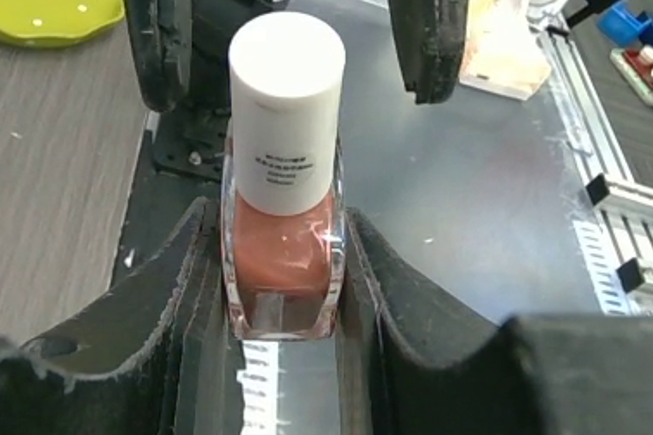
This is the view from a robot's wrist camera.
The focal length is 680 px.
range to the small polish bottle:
4.2 in
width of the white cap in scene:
0.6 in
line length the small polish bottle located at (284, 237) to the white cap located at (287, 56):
1.3 in
